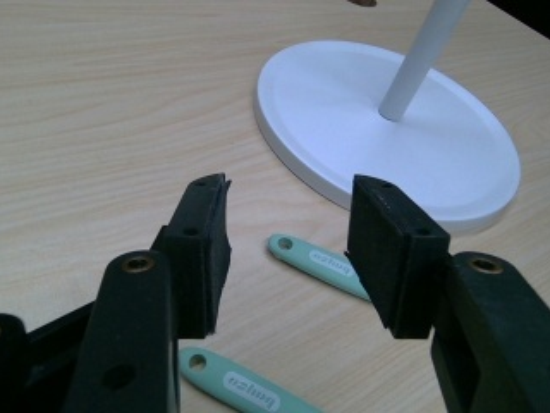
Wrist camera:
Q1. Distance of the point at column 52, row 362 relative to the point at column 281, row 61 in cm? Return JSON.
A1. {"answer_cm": 28.6}

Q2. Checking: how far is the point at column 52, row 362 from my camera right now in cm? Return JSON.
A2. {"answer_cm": 6.3}

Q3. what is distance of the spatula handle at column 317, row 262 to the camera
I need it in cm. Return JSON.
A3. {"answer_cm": 19.4}

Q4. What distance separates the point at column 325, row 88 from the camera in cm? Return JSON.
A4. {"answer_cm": 29.6}

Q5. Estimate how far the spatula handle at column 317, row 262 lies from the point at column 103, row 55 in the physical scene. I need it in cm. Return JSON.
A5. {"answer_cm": 22.4}

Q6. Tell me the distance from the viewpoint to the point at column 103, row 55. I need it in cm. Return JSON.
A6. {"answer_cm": 27.7}

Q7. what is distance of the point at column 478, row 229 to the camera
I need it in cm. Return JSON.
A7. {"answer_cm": 24.6}

